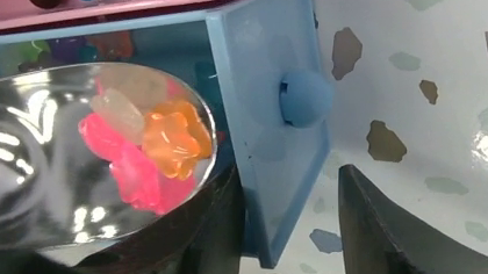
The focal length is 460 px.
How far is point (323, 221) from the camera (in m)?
0.210
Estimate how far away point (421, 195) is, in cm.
19.1
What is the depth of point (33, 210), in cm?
15.9
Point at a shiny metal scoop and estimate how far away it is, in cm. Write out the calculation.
Position in the image: (8, 175)
Endpoints: (52, 68), (71, 244)
Apparent size = √((71 - 52)² + (244 - 68)²) = 177 px
True size ≈ 6.1 cm
Depth = focal length · true size / apparent size = 460 · 6.1 / 177 = 15.9 cm
